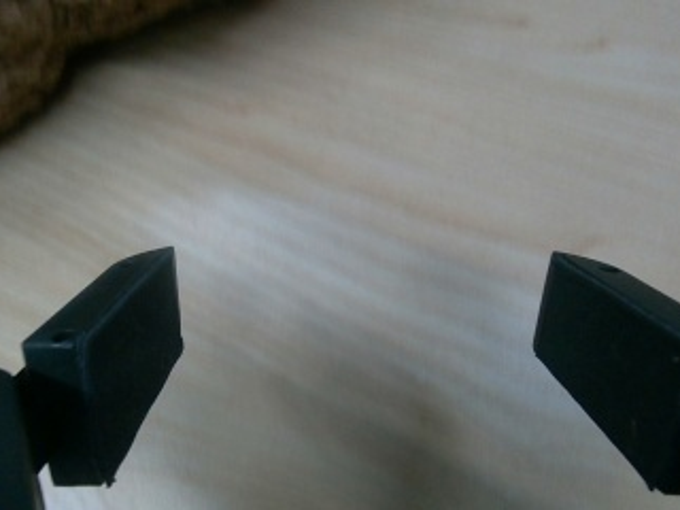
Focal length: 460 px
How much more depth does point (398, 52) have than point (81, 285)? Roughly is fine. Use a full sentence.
Point (398, 52) sits deeper in the scene than point (81, 285), by 5 cm.
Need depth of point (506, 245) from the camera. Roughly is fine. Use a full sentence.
In this image, the depth of point (506, 245) is roughly 16 cm.
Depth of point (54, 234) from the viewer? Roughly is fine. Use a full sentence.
The distance between the lens and point (54, 234) is 15 cm.
